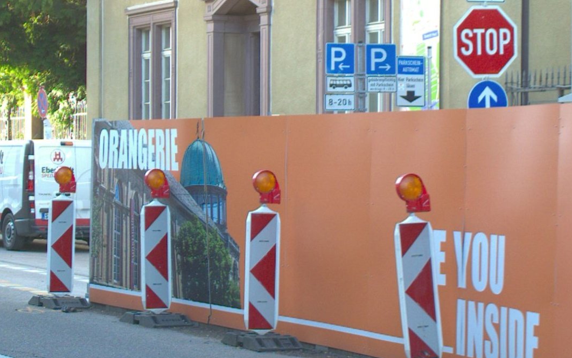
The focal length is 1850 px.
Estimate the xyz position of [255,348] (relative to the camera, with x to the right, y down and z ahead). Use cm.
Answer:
(-26, 143, 1566)

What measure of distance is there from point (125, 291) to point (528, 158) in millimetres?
7737

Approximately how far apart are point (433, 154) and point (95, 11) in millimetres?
30152

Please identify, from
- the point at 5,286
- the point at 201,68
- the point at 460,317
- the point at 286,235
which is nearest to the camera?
the point at 460,317

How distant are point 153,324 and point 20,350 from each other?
305cm

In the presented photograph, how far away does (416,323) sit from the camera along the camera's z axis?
43.5 feet

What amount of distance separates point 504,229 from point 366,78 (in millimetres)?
11697

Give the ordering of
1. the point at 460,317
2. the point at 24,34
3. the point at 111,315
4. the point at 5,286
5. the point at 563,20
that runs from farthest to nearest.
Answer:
1. the point at 24,34
2. the point at 563,20
3. the point at 5,286
4. the point at 111,315
5. the point at 460,317

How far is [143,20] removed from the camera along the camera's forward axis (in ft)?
130

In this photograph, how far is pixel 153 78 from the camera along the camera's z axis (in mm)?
39286

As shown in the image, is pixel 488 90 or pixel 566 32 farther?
pixel 566 32

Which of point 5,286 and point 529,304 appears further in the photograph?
point 5,286

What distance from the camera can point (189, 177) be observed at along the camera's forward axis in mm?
18064

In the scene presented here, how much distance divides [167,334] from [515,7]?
11169mm

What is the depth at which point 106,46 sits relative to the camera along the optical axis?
136ft

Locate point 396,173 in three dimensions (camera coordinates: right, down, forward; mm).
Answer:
(869, -46, 14639)

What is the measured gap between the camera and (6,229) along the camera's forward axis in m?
33.1

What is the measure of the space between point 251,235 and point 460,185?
135 inches

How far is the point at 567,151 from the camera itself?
1235cm

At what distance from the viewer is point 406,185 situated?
14.5m

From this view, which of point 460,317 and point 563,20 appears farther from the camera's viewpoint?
point 563,20

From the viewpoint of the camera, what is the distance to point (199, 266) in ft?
51.9

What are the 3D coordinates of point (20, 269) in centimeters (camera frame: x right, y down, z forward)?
(-381, 129, 2639)
